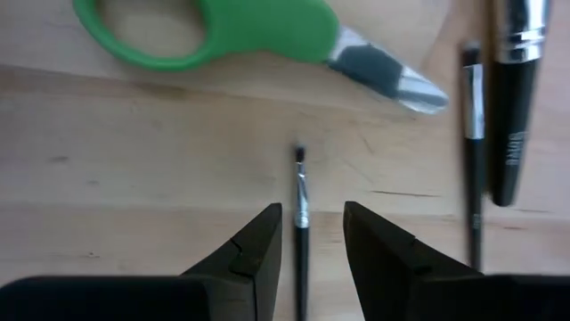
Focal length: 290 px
(1) Distance, pixel [78, 66] to pixel [210, 205], in cm? Roughly is fine.
Solution: 6 centimeters
(2) what depth is pixel [159, 39] at
In cm, please. Roughly is fine.
Solution: 8 centimeters
(3) what's the real distance pixel [476, 178] to pixel [367, 143]
In cm, please. Roughly is fine.
Solution: 6 centimeters
